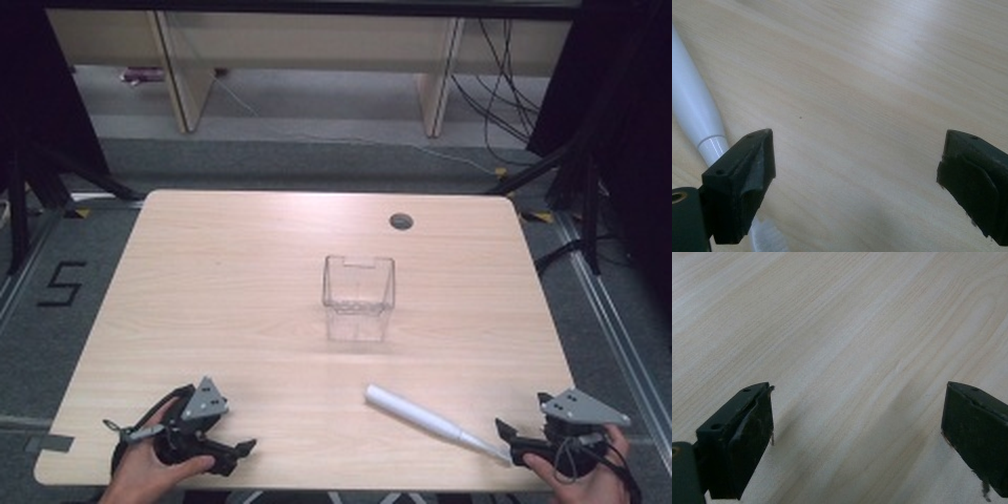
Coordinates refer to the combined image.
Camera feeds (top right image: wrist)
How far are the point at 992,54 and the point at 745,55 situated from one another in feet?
0.78

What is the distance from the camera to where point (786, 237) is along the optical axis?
12.6 centimetres

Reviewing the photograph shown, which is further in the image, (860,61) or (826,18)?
(826,18)

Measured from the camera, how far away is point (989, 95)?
0.657 feet

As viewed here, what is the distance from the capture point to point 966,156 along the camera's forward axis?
0.08 meters

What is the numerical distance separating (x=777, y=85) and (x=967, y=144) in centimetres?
14.2

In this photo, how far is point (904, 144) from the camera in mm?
165

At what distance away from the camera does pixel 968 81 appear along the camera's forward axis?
0.21 meters

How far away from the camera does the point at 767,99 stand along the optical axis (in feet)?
0.56

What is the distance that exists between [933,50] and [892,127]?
103mm

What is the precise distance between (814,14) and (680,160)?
0.18 meters

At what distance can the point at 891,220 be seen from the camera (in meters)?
0.14

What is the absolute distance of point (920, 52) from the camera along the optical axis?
0.717 feet

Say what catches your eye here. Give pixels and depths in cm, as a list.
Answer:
- toothbrush (680, 87): 15.1 cm

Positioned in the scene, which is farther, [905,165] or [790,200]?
[905,165]

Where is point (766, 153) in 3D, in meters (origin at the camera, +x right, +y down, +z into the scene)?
(-0.028, 0.011, 0.087)

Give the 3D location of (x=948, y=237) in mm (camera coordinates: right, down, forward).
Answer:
(65, 67, 136)

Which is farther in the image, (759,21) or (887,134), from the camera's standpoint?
(759,21)
